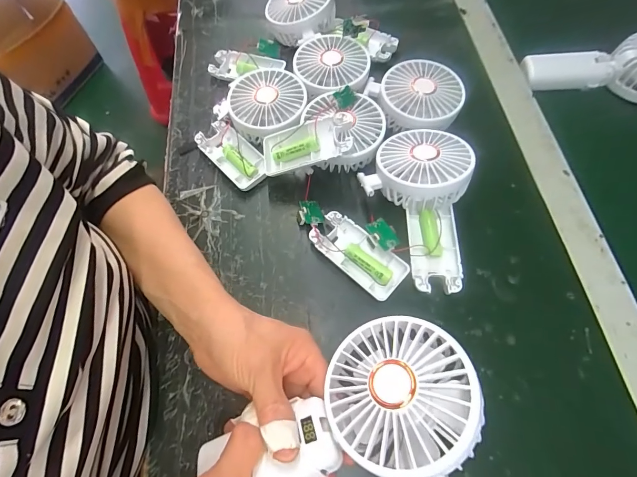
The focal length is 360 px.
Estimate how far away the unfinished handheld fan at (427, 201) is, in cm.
34.0
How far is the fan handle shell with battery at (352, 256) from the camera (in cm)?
34.3
